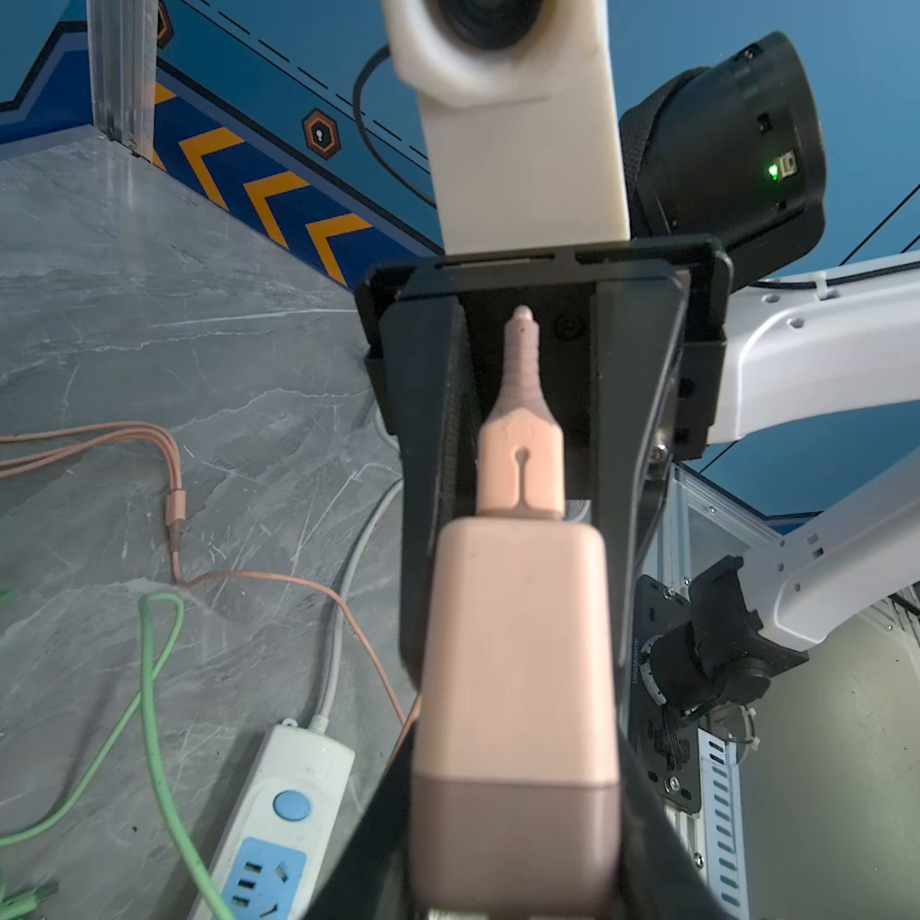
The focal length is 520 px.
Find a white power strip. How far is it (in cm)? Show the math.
Position in the image: (272, 851)
Edges: (236, 808), (326, 844)
Size in the image = √((326 - 236)² + (844 - 808)²) = 97 px
Real size ≈ 5.1 cm
Depth = focal length · real size / size in the image = 520 · 5.1 / 97 = 27.3 cm
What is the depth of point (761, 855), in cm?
44.5
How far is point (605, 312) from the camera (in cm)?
11.8
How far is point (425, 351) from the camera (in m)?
0.12
